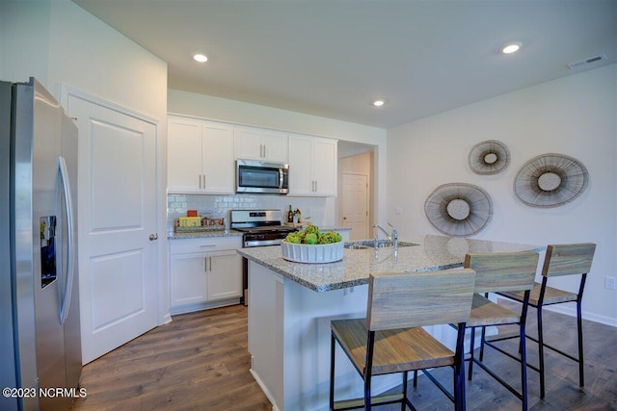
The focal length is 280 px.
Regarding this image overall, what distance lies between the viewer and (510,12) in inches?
80.4

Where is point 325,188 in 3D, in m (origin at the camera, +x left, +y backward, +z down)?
(-0.27, -4.38, -0.27)

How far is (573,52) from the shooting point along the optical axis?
2578mm

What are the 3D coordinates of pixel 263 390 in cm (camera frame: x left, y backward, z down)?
(29, -178, 119)

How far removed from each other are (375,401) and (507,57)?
3146 mm

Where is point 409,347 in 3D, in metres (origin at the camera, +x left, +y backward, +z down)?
(-0.45, -1.23, 0.63)

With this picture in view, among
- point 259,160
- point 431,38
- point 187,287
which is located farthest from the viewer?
point 259,160

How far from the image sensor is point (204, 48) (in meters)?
2.53

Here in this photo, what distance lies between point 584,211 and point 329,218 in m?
3.15

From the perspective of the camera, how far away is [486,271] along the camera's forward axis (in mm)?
1423

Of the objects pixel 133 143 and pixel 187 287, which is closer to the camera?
pixel 133 143

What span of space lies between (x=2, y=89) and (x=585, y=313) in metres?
4.82

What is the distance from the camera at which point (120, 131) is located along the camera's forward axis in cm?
234

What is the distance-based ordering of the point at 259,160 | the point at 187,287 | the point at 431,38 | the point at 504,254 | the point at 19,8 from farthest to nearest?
1. the point at 259,160
2. the point at 187,287
3. the point at 431,38
4. the point at 19,8
5. the point at 504,254

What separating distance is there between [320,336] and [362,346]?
0.40 m

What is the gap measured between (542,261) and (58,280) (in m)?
4.39

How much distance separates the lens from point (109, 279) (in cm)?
224

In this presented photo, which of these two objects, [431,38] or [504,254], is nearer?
[504,254]

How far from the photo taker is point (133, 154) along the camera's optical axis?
8.04 ft

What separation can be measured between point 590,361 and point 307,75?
3555 millimetres

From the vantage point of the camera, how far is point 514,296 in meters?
1.87

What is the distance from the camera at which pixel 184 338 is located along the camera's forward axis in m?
2.50

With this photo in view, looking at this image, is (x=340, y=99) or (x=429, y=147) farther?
(x=429, y=147)
